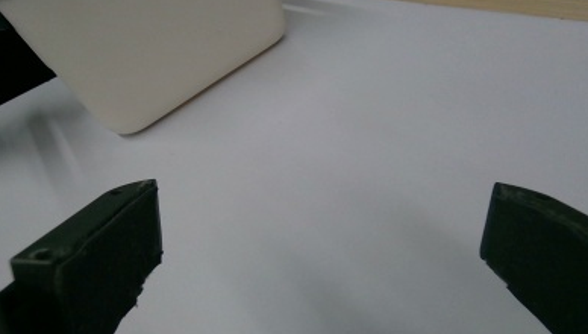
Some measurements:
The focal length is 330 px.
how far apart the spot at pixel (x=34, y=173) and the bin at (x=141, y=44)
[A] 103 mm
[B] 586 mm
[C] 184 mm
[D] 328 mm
[C] 184 mm
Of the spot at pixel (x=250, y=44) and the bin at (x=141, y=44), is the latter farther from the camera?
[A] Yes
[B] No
[B] No
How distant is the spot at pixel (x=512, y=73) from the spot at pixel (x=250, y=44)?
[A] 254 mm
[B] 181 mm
[A] 254 mm
